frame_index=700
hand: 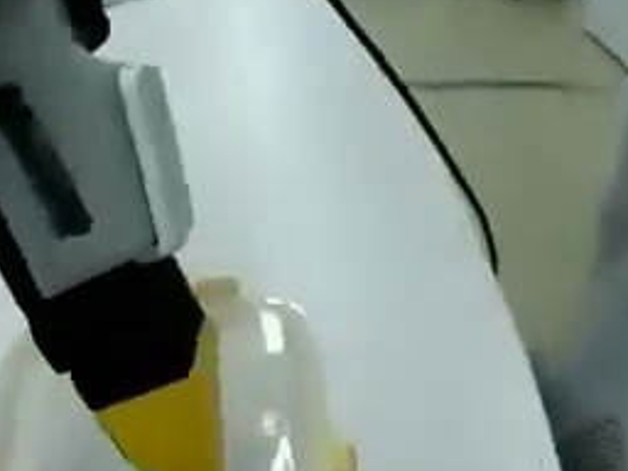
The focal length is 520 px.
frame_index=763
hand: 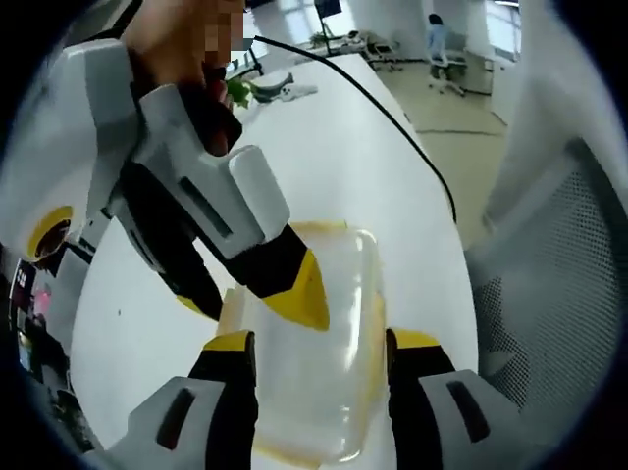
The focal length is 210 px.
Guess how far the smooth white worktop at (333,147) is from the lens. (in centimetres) Around 35.5 centimeters.
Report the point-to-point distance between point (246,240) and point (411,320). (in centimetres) Around 17.2 centimeters.
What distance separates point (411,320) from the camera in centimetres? Around 17.1 centimeters.
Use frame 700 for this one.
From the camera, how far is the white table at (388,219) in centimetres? Around 29.9 centimeters.
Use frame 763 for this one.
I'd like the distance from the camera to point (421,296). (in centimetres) Around 18.0 centimeters.
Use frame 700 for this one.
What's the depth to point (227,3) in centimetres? Around 59.1 centimeters.
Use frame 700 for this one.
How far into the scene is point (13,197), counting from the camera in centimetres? Around 6.8 centimeters.
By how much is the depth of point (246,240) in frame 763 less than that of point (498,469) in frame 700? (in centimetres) 12.7 centimeters.
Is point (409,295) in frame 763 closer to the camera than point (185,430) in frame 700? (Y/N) N.
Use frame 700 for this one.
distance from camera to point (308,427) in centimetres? Around 20.9 centimeters.
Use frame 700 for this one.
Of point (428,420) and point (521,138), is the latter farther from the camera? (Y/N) Y.
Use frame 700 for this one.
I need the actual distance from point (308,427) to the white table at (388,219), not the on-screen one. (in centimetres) Around 13.5 centimeters.
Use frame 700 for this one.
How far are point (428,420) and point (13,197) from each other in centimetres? Around 19.0 centimeters.
